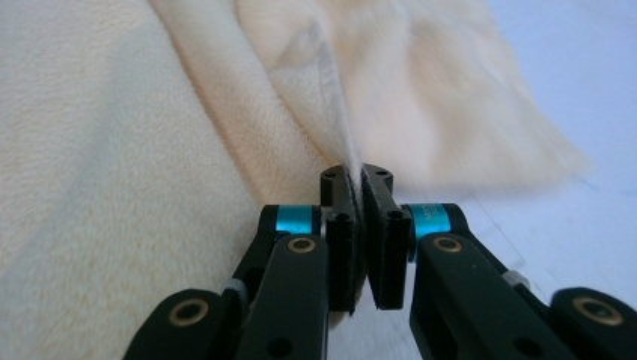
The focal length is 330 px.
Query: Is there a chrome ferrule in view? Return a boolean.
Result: False
Query: Give a pixel on the cloth, and its distance along the optical axis in millimeters. Answer "unknown" if you can't see it.
Result: (151, 151), 169 mm
